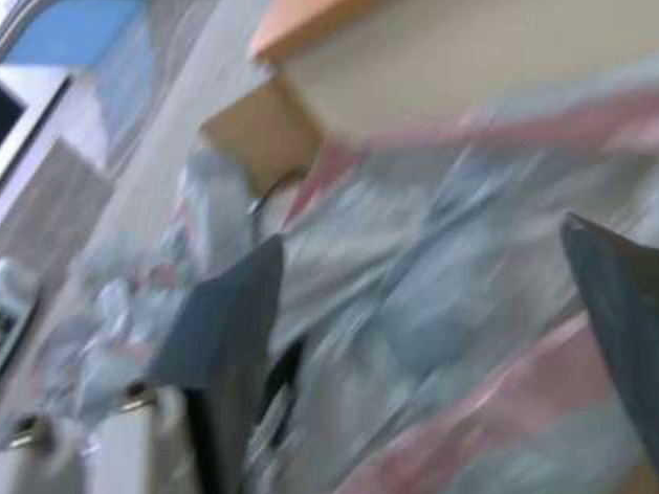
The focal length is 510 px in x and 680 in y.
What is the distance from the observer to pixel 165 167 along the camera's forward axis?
2.16 metres

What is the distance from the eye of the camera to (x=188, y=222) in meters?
1.23

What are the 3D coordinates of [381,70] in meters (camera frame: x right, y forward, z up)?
(0.050, 0.476, 0.126)

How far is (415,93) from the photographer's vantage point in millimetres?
480

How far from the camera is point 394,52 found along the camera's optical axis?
453 millimetres

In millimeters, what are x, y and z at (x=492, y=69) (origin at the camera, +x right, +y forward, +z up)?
(141, 421, 115)

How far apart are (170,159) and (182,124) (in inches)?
7.04

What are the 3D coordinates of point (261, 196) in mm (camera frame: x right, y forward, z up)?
(-171, 1342, 100)

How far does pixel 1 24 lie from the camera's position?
4.69 metres

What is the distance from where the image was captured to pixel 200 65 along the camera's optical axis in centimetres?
252.0

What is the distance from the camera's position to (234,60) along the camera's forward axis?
2179mm

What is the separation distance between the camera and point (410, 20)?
0.42 meters

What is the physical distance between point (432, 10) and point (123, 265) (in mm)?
1266

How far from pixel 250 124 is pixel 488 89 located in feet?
2.77

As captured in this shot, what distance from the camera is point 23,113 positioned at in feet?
16.62
